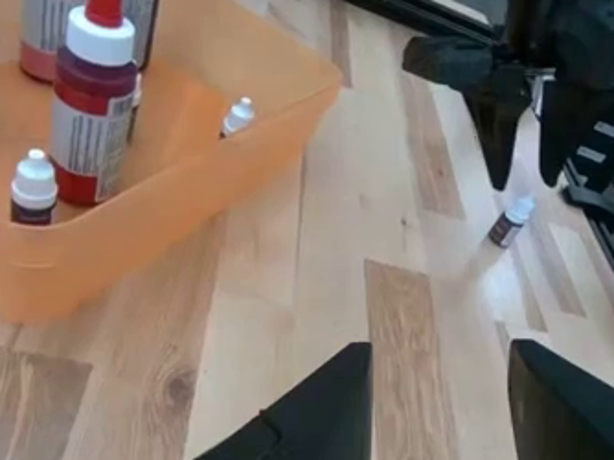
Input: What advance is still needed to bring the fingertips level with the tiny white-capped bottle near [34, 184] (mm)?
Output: 162
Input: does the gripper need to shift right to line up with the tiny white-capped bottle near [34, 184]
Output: nope
